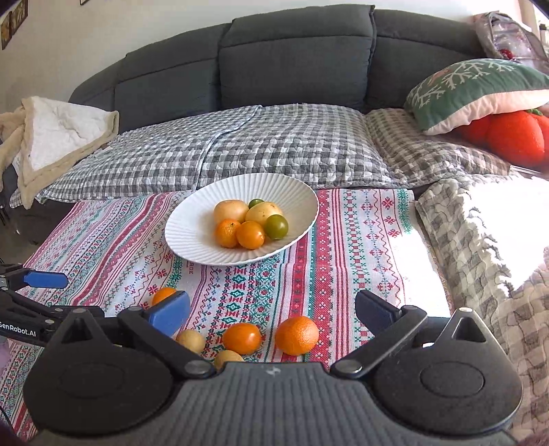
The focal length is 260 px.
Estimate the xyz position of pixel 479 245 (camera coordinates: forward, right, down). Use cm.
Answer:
(21.7, 23.2, 1.4)

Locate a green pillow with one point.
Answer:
(474,93)

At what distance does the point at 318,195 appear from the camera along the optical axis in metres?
0.380

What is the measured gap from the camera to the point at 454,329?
0.063 meters

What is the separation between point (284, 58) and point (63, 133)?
1.152 m

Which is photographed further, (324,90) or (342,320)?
(324,90)

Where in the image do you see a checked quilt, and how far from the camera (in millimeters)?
(275, 144), 477 millimeters

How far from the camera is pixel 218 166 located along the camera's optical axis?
1.569 feet

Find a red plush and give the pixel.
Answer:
(515, 137)

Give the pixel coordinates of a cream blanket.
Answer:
(51, 137)

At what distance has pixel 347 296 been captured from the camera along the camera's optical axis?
250 millimetres

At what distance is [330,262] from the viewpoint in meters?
0.295

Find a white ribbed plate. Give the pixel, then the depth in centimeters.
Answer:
(192,237), 33.9 centimeters

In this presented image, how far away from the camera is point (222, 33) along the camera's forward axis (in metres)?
0.830

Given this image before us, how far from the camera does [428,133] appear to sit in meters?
0.395

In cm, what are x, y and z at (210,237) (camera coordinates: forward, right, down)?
(34.7, -8.5, 0.7)

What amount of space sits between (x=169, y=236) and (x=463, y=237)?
373mm

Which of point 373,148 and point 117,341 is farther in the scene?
point 373,148

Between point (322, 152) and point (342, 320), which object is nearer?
point (342, 320)

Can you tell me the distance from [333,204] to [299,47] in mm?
695

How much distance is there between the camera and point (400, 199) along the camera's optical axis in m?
0.336

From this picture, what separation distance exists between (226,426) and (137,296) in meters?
0.309

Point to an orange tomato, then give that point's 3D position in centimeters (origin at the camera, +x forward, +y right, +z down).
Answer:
[241,338], at (21.1, -2.7, 9.3)
